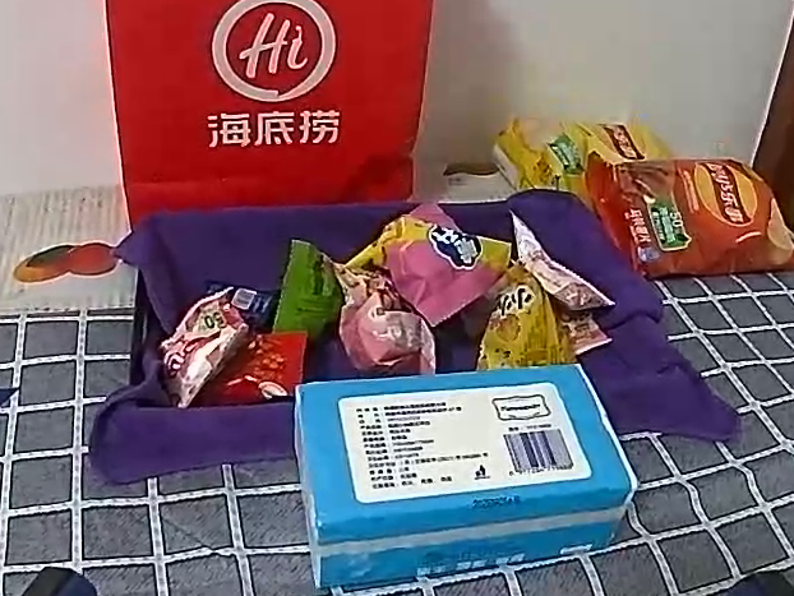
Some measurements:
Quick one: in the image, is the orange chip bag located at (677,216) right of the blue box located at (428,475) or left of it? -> Right
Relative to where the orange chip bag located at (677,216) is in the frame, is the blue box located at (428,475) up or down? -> Down
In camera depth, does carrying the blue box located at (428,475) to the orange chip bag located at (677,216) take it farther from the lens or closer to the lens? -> Farther
